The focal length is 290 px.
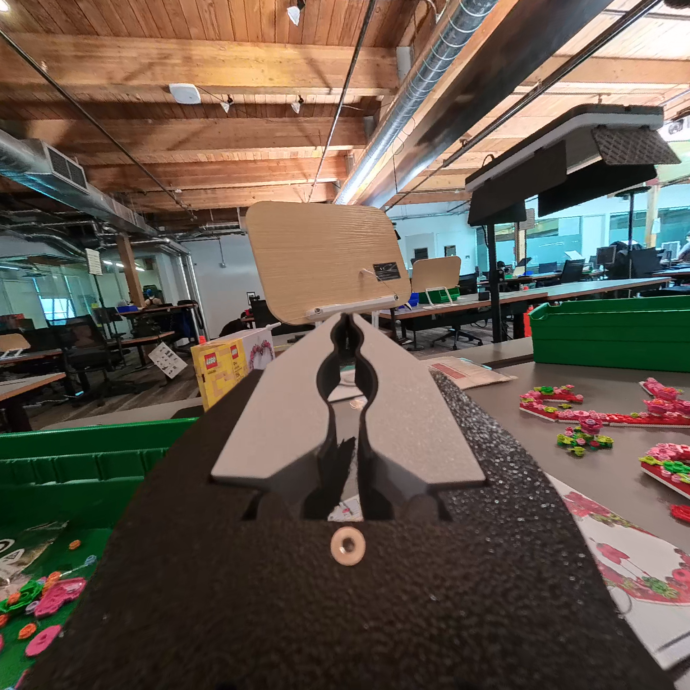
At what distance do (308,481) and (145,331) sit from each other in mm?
4792

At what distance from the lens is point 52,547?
0.851ft

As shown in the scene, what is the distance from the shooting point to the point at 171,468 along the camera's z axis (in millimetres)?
66

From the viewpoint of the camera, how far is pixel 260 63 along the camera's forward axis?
112.26 inches

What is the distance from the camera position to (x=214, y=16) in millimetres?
2521

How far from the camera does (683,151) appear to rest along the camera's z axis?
184.15 inches

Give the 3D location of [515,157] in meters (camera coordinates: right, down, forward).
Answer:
(0.326, -0.359, 0.554)

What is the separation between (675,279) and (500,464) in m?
4.53

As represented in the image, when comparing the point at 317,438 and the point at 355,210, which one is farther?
the point at 355,210

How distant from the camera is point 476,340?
4102 mm

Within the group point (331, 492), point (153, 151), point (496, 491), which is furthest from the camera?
point (153, 151)

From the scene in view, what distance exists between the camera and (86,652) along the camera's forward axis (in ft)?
0.13

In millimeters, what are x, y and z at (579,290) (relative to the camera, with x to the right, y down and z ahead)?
(1827, -423, 2252)

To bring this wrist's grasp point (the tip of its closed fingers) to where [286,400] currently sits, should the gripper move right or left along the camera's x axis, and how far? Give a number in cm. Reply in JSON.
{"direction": "left", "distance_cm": 1.7}

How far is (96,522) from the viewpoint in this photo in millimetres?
278

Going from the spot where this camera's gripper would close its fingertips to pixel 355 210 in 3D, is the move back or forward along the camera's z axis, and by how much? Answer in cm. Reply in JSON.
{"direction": "forward", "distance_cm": 48.0}

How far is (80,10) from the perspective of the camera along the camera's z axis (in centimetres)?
233.6

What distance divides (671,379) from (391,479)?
0.62 metres

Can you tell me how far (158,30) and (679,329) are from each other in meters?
4.12

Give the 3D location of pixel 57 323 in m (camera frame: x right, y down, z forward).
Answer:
(-3.419, -0.259, 3.445)

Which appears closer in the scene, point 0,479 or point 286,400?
point 286,400

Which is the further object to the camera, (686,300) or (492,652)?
(686,300)

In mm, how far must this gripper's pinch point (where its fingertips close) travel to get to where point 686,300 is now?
797

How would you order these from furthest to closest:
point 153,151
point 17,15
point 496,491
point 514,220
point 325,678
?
1. point 153,151
2. point 17,15
3. point 514,220
4. point 496,491
5. point 325,678

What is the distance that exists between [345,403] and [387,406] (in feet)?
1.45

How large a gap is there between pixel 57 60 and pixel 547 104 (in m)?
6.19

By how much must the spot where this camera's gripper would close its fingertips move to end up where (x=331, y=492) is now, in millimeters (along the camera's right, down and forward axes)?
(-13, 158, 127)
